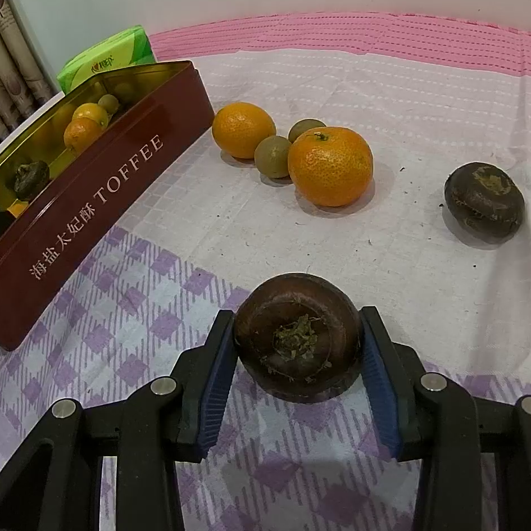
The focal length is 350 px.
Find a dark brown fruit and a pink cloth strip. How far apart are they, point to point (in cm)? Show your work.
Dark brown fruit: at (296, 329), depth ~ 10.0 cm
Pink cloth strip: at (431, 42), depth ~ 29.0 cm
Gap in the image plane ~ 25.5 cm
Depth gap = 29.0 - 10.0 = 19.0 cm
Distance = sqrt(gap in the image plane**2 + depth gap**2) = sqrt(25.5**2 + 19.0**2) = 31.8 cm
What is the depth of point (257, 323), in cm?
10.2
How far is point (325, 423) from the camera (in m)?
0.105
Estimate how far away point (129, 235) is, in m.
0.187
